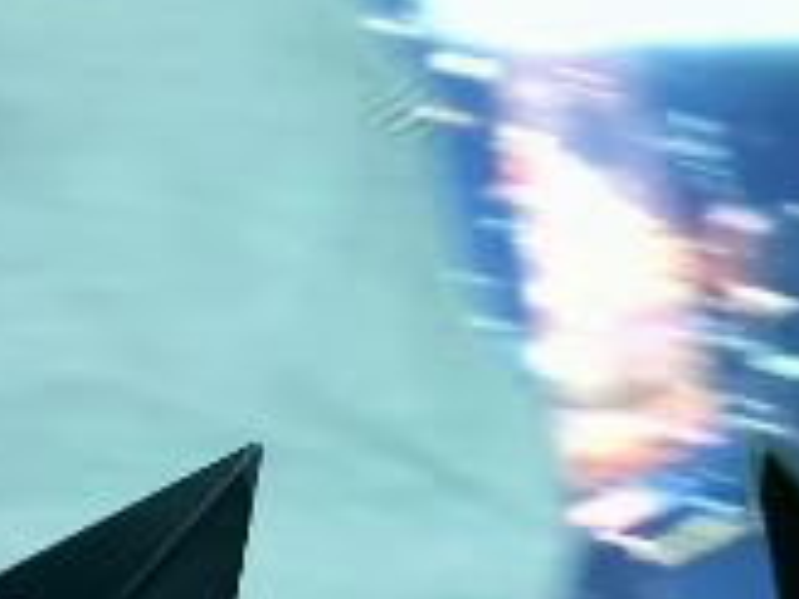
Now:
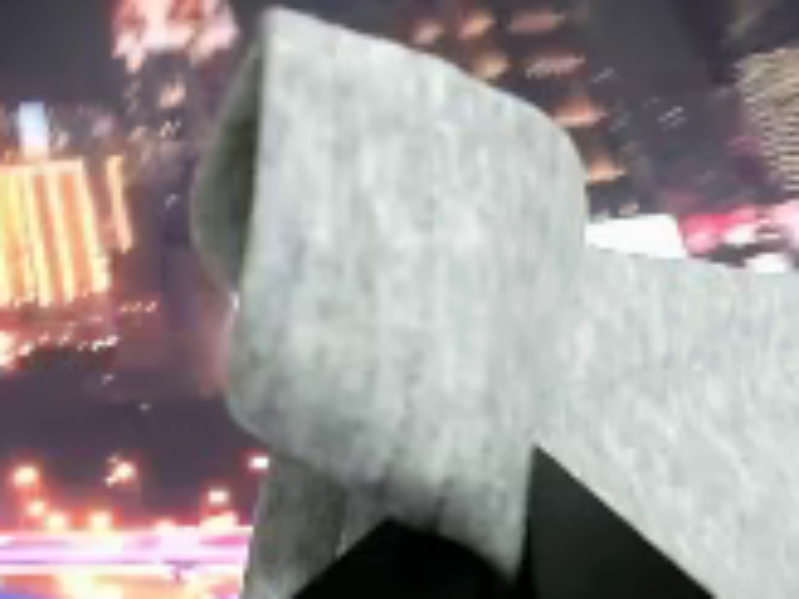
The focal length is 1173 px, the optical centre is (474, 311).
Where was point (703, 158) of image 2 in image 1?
out of view
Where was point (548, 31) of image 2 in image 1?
out of view
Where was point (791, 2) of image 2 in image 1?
out of view
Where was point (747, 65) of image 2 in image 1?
out of view
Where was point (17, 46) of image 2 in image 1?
out of view
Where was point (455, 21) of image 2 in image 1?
out of view
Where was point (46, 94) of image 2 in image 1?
out of view
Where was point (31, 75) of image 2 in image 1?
out of view
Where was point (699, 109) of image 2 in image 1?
out of view
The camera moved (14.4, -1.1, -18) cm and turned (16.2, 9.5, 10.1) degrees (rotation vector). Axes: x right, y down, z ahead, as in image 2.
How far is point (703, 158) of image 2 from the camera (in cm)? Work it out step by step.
Same point in image 1: out of view, so can't triangulate
Depth by eye ≈ 62.4 cm
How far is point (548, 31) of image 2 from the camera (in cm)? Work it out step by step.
Same point in image 1: out of view, so can't triangulate
Depth by eye ≈ 65.3 cm
